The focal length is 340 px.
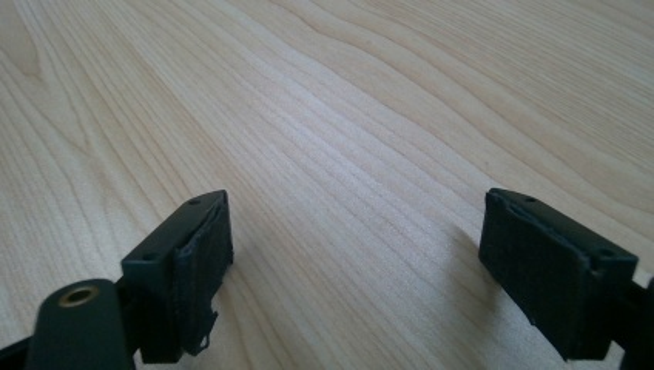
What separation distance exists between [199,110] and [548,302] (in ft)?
0.415

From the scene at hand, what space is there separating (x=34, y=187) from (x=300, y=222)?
93 mm

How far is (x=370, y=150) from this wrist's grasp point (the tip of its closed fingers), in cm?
2.3

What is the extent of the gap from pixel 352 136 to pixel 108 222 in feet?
0.289

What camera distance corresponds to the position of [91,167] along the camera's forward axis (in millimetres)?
119

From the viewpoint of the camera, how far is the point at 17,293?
9.8cm

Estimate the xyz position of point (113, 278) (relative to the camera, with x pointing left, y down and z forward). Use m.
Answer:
(0.064, 0.028, 0.100)

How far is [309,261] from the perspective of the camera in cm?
10.3

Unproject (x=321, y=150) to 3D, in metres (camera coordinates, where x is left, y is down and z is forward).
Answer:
(0.002, -0.013, 0.123)

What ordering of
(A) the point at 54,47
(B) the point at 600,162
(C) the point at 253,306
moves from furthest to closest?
(A) the point at 54,47, (B) the point at 600,162, (C) the point at 253,306

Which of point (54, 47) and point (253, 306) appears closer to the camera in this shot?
point (253, 306)

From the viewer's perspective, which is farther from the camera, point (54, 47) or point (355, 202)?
point (54, 47)

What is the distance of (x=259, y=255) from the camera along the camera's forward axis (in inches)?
4.10

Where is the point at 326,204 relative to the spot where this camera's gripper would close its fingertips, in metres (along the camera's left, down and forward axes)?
(0.009, 0.000, 0.000)

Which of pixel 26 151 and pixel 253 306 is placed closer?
pixel 253 306

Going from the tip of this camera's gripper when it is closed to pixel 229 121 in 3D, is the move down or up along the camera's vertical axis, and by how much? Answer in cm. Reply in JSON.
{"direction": "up", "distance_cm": 3.1}

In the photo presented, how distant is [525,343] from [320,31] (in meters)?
0.143

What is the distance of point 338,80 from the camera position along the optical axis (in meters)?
0.140

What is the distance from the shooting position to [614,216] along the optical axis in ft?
0.361

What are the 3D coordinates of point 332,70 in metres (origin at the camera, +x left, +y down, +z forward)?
(-0.003, -0.049, 0.143)

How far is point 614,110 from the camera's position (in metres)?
0.132

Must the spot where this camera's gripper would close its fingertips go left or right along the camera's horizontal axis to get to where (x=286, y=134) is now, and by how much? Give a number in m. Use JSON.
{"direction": "left", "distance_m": 0.024}

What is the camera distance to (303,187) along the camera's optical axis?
11.6 cm

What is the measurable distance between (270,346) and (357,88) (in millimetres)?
100

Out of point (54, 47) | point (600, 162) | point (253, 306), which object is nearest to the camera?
point (253, 306)

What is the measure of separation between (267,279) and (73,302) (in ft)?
0.173

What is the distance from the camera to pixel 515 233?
0.244 feet
